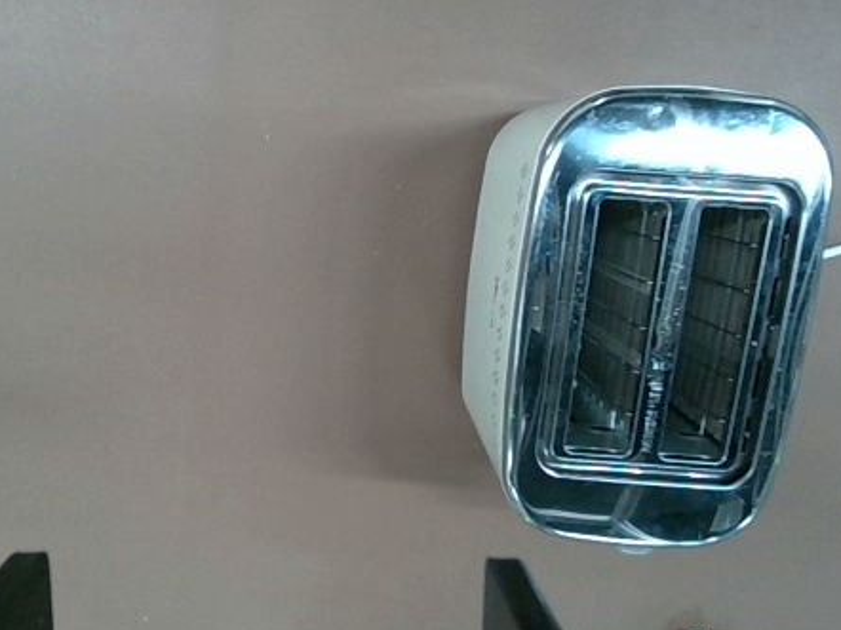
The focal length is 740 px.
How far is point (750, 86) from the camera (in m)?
0.535
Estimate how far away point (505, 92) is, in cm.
54.1
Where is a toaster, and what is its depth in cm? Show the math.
Pixel: (661, 341)
Opposite edges: (507, 496), (781, 102)
Apparent size = √((781 − 507)² + (496 − 102)²) = 480 px
True size ≈ 24.8 cm
Depth = focal length × true size / apparent size = 740 × 24.8 / 480 = 38.2 cm
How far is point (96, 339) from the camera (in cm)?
58.4
